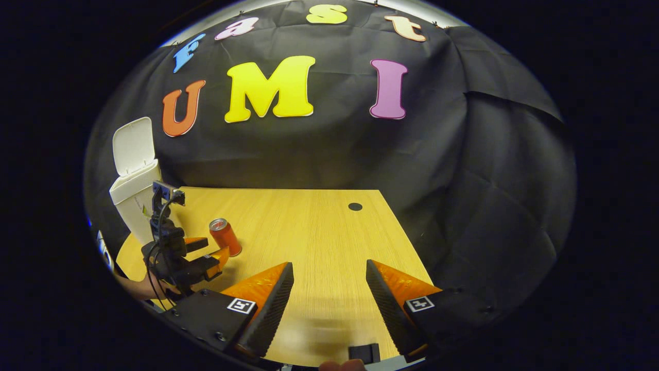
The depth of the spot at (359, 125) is 58.8 centimetres.
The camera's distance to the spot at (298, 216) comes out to 56.4 centimetres.
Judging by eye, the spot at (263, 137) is 57.5 centimetres from the camera.
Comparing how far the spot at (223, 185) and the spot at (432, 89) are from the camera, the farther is the spot at (223, 185).
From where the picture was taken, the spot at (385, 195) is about 78.7 centimetres away.
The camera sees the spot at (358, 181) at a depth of 73.6 centimetres.
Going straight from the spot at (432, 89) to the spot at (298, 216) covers 84.1 centimetres.
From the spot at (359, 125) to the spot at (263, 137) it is 37.8 centimetres.
